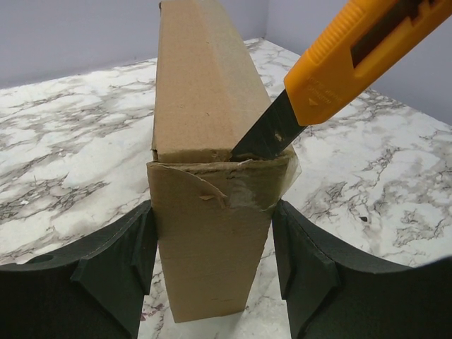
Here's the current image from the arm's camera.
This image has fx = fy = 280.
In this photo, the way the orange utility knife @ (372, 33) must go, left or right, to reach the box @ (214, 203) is left.
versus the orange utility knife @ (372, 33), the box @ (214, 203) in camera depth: farther
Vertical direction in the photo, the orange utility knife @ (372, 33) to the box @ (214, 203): down.
